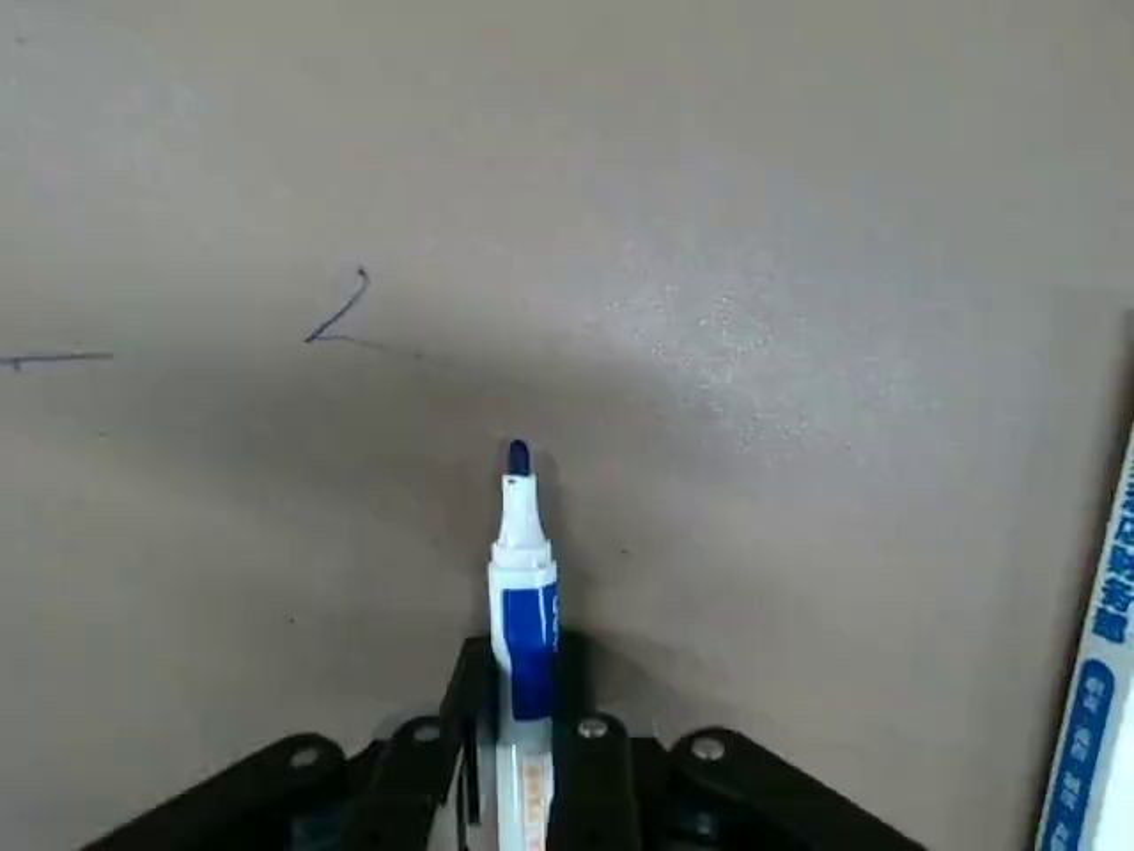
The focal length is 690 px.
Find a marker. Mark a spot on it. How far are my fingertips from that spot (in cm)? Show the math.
Where the fingertips would meet: at (531, 669), depth ≈ 15.6 cm
Marker: at (521, 568), depth ≈ 14.1 cm
Ahead = object depth - fingertip depth = 14.1 - 15.6 = -1.5 cm
Right of the fingertips ≈ -0.1 cm
Down from the fingertips ≈ -2.6 cm
Straight-line distance = √(ahead² + right² + down²) = √((-1.5)² + (-0.1)² + (-2.6)²) = 3.0 cm
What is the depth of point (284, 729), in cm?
15.8
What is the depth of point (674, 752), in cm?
10.4
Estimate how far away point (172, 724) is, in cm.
15.8
